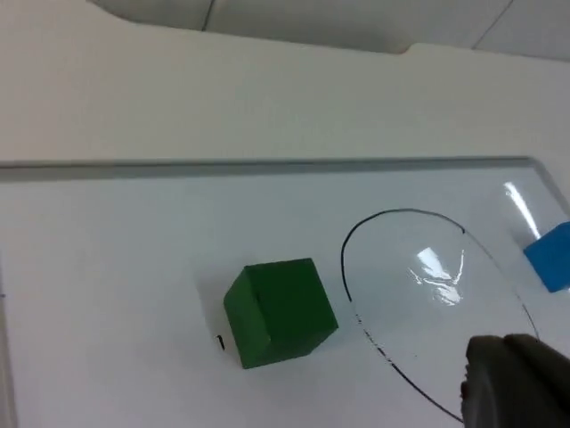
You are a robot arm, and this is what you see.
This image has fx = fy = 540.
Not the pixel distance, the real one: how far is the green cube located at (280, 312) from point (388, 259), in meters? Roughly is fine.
0.17 m
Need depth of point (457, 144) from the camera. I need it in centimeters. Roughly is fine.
63 cm
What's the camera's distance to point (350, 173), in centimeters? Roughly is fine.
51 cm
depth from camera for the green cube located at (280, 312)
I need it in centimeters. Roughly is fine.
33 cm
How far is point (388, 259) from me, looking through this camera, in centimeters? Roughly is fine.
47 cm
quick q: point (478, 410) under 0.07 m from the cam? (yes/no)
no
